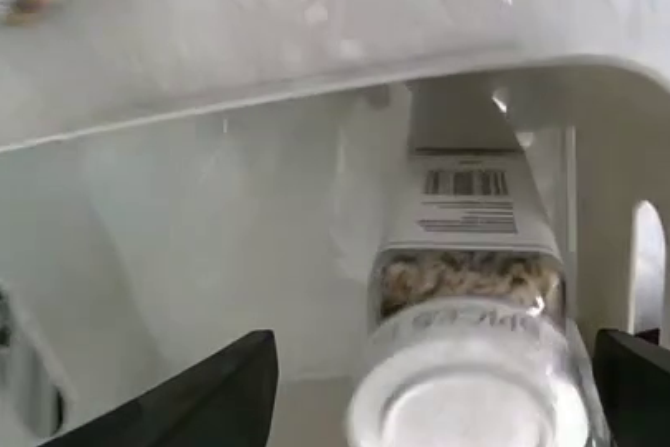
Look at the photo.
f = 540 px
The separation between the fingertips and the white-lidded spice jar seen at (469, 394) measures 16 mm.
